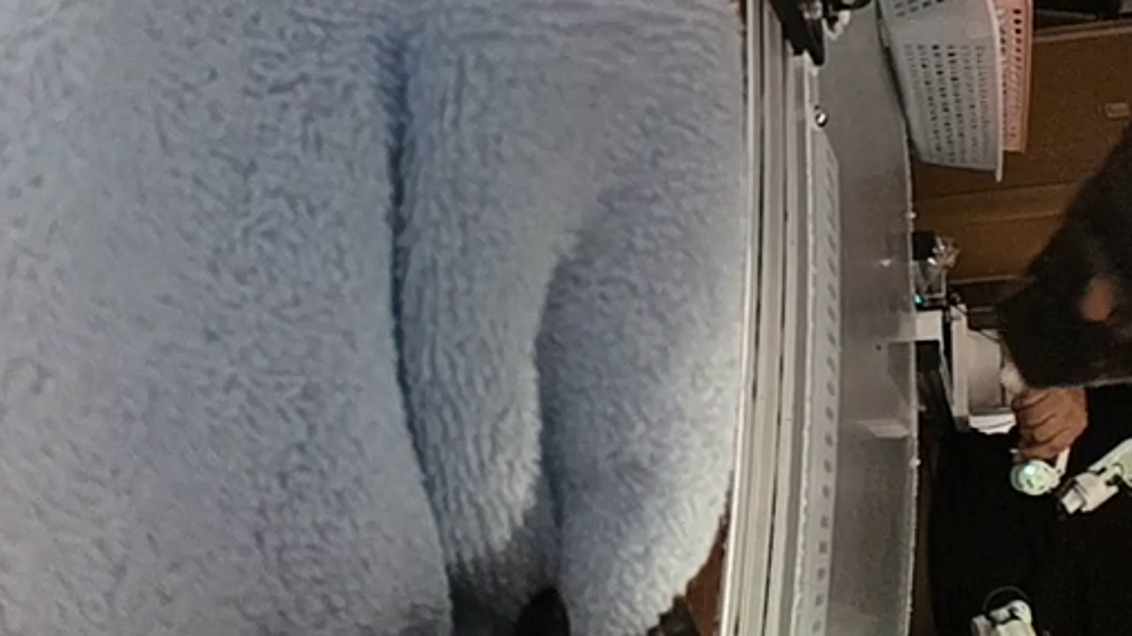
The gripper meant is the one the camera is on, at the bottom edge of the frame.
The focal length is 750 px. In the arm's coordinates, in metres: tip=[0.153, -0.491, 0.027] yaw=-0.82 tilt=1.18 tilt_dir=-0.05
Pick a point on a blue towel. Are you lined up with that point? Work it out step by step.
Blue towel: pixel (198, 236)
Where the gripper would land if it went straight down: (536, 613)
Error right in the picture ≈ -0.057 m
Error up in the picture ≈ 0.042 m
Picture right, in the arm's axes = (cos(yaw), sin(yaw)) = (cos(-0.82), sin(-0.82)) = (0.682, -0.731)
Picture up, in the arm's axes = (-sin(yaw), cos(yaw)) = (0.731, 0.682)
Move = error right * picture right + error up * picture up = -0.057 * (0.682, -0.731) + 0.042 * (0.731, 0.682) = (-0.008, 0.070) m
Goal = tip + move = (0.153, -0.491) + (-0.008, 0.070) = (0.145, -0.421) m
Distance to move = sqrt((-0.008)^2 + 0.070^2) = 0.070 m
Lined up (within 0.02 m)? 0.070 >= 0.02, so no
